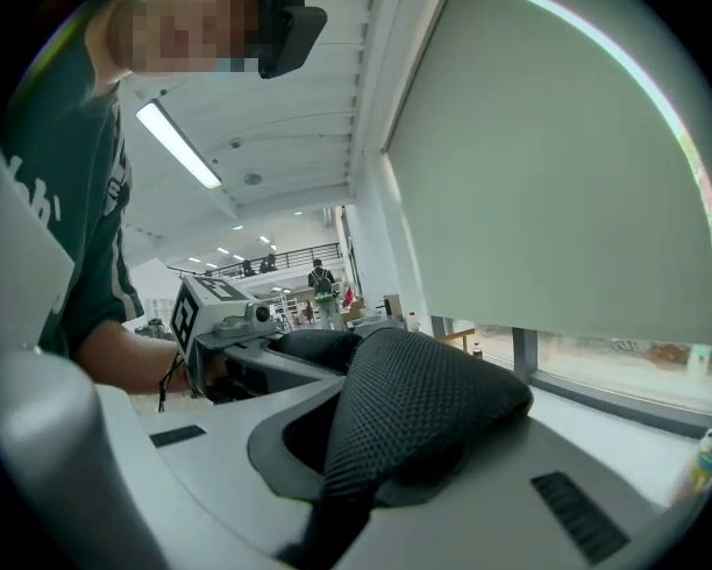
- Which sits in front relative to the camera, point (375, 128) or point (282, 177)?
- point (375, 128)
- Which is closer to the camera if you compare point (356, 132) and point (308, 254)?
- point (356, 132)
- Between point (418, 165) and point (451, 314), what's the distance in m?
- 1.38 metres
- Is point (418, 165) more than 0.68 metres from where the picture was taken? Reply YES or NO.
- YES
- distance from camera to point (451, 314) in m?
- 1.41 metres
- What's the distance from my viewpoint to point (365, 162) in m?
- 2.04 metres
